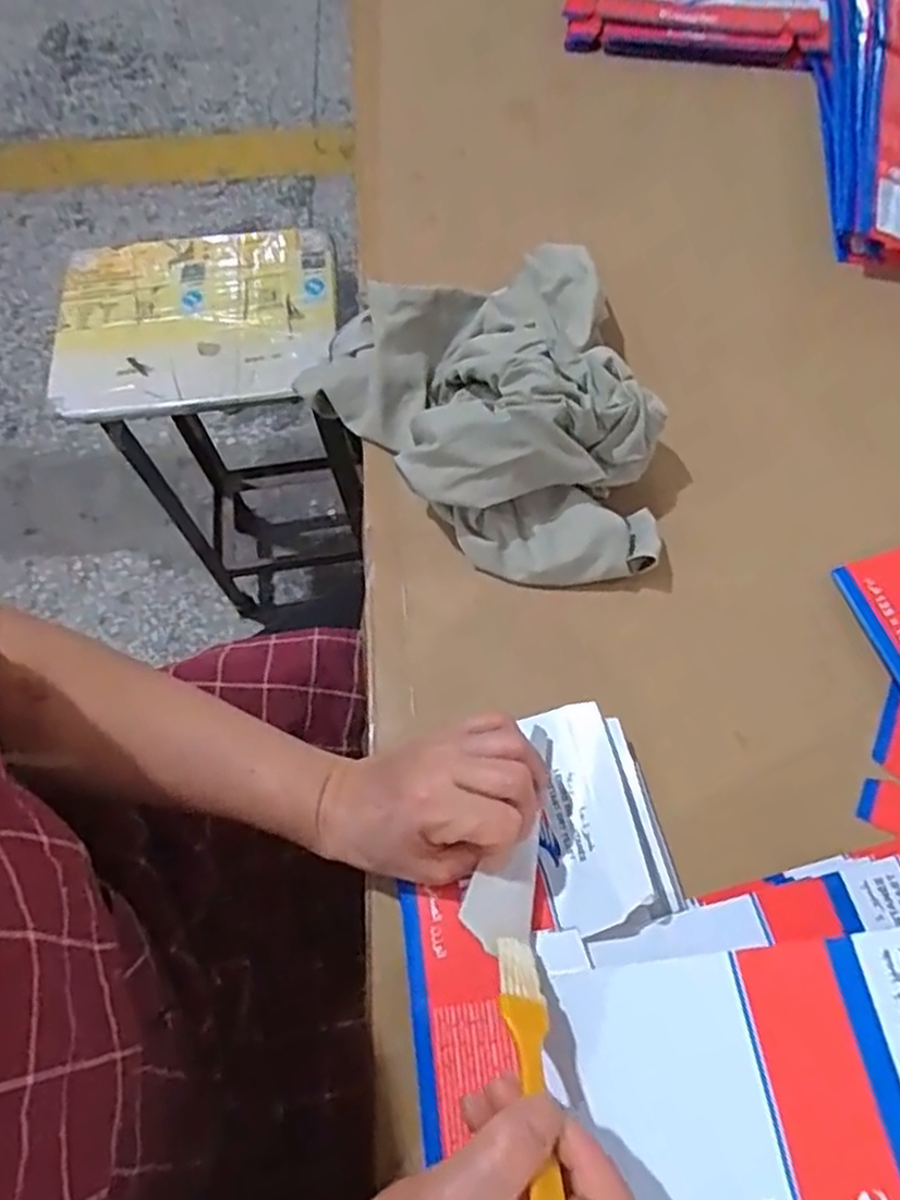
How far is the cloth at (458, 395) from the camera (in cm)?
49.3
